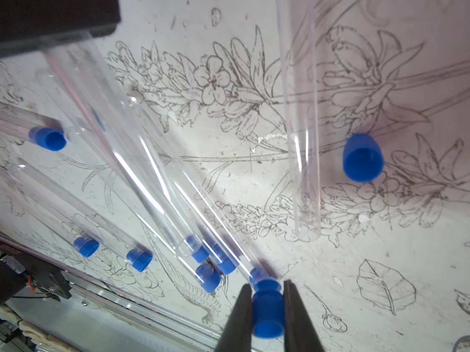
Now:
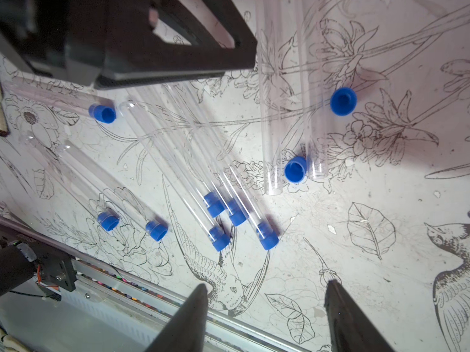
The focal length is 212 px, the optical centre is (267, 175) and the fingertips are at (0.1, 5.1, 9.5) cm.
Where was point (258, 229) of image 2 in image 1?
[250, 275]
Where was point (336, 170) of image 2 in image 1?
[345, 224]
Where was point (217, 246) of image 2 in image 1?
[205, 287]
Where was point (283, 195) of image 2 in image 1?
[279, 242]
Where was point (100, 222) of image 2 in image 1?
[78, 248]
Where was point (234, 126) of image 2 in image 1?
[213, 163]
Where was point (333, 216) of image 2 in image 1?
[340, 269]
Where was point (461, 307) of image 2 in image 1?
out of view
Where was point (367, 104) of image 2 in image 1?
[394, 153]
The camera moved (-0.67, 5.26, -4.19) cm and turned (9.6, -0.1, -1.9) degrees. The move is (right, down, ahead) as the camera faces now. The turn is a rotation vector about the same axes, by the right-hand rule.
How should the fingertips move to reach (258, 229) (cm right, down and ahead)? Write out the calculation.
In image 1: (250, 275)
Lens distortion: small
With the camera's turn undone = (250, 275) rotated by (-9.6, 0.1, 1.9) degrees = (244, 322)
Disparity in y = 322 − 229 = 93 px
Pixels from centre = 322 − 175 = 147 px
Depth = (focal length × move down − pixels from centre × move ahead) / disparity = (212 × 5.26 − 147 × (-4.19)) / 93 = (1115.12 − (-615.93)) / 93 = 1731.05 / 93 = 18.6 cm
Right of the camera ≈ -0.8 cm
Down from the camera ≈ 4.4 cm
Offset = (right, down, depth) − fingertips = (-0.8, 4.4, 18.6) − (0.1, 5.1, 9.5) = (-0.9, -0.7, 9.1) cm
Between the fingers? no
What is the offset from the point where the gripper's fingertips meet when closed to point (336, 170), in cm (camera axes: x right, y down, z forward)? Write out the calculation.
In image 1: (345, 224)
Lens distortion: small
With the camera's turn undone = (345, 224) rotated by (-9.6, 0.1, 1.9) degrees = (347, 266)
Disparity in y = 266 − 170 = 96 px
Pixels from centre = 266 − 175 = 91 px
Depth = (focal length × move down − pixels from centre × move ahead) / disparity = (212 × 5.26 − 91 × (-4.19)) / 96 = (1115.12 − (-381.29)) / 96 = 1496.41 / 96 = 15.6 cm
Right of the camera = (x − centre x) × depth / focal length = (336 − 267) × 15.6 / 212 = 5.1 cm
Down from the camera = (y − centre y) × depth / focal length = (170 − 175) × 15.6 / 212 = -0.4 cm
Offset = (right, down, depth) − fingertips = (5.1, -0.4, 15.6) − (0.1, 5.1, 9.5) = (5.0, -5.5, 6.1) cm
Between the fingers? no
